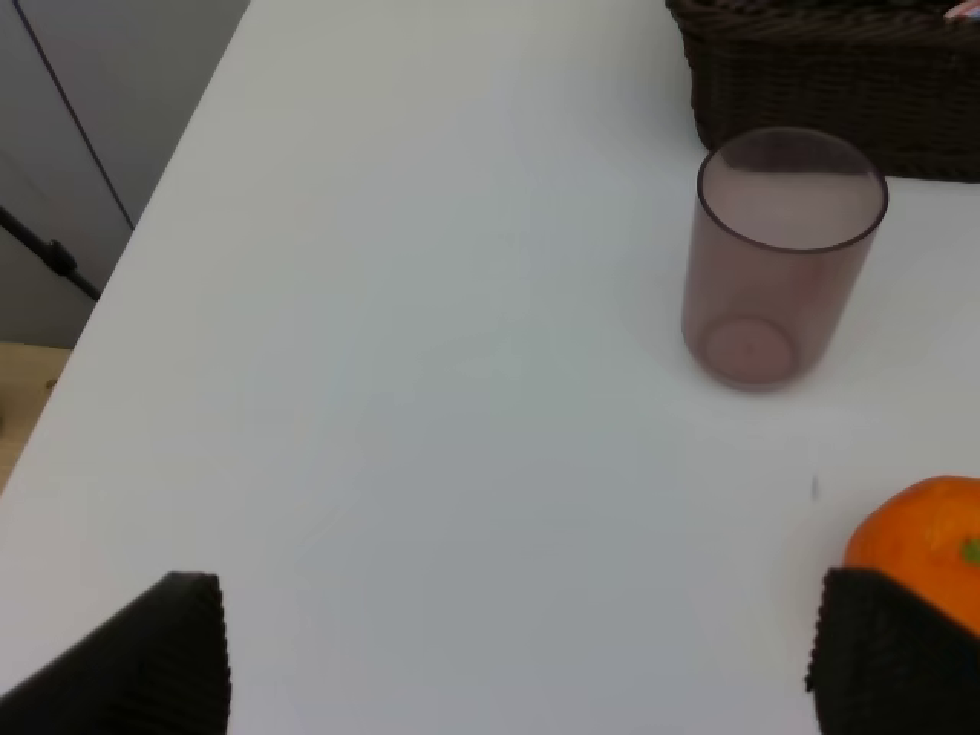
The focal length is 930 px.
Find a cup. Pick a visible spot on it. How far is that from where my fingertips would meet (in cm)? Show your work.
Where the fingertips would meet: pixel (525, 600), depth ≈ 12.4 cm
Cup: pixel (784, 254), depth ≈ 33.8 cm
Forward = object depth − fingertip depth = 33.8 − 12.4 = 21.4 cm
Right of the fingertips ≈ 10.0 cm
Down from the fingertips ≈ -7.3 cm
Distance = √(forward² + right² + down²) = √(21.4² + 10.0² + (-7.3)²) = 24.7 cm
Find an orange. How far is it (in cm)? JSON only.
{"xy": [921, 545], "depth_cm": 31.8}
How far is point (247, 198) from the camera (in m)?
0.49
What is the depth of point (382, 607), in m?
0.36
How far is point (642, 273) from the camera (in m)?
0.46
